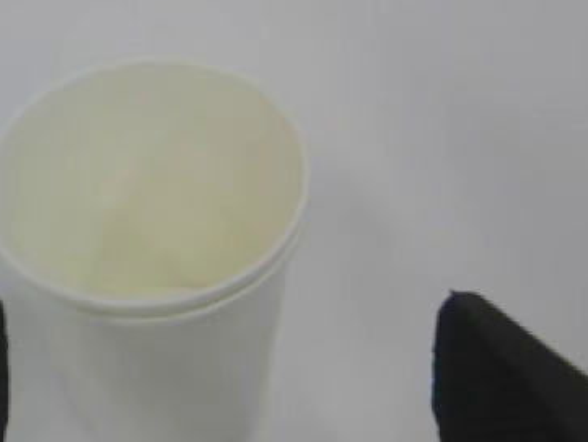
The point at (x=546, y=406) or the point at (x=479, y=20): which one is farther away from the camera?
The point at (x=479, y=20)
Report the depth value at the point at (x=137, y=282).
~23.7 cm
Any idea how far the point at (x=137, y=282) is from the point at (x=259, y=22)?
~16.0 cm
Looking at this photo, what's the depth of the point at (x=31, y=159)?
~17.4 cm
